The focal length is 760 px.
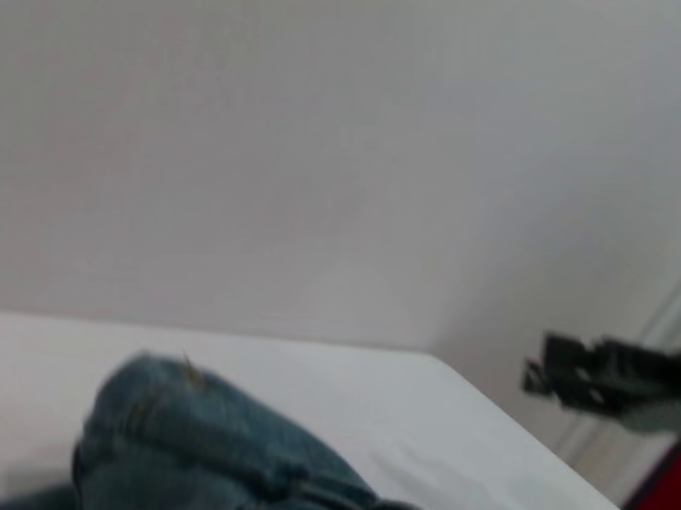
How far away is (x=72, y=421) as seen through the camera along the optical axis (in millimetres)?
329

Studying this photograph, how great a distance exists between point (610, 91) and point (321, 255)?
0.300 metres

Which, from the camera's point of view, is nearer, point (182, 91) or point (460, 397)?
point (182, 91)

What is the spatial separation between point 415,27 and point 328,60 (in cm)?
6.5

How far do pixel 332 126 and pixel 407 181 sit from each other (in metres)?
0.098

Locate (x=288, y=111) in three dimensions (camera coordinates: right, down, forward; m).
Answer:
(-0.028, -0.076, 0.408)

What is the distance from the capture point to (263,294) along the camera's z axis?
1.593 feet

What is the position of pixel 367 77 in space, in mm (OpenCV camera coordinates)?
(15, -100, 435)

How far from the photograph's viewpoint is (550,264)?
29.11 inches

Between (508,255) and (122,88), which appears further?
(508,255)

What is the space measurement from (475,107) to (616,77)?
0.174 metres

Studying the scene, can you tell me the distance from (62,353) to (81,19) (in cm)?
15.6

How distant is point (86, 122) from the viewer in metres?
0.333

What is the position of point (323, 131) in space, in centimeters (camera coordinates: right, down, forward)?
(-1.0, -7.0, 43.4)

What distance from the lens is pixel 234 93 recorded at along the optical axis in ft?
1.244

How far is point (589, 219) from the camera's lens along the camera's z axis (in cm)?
74.2

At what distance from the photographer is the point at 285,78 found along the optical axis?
1.301 ft

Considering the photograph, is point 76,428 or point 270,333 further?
point 270,333

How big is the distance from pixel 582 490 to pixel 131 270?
421 mm

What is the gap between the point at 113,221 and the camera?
1.219ft

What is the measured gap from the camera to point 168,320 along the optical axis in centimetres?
44.3
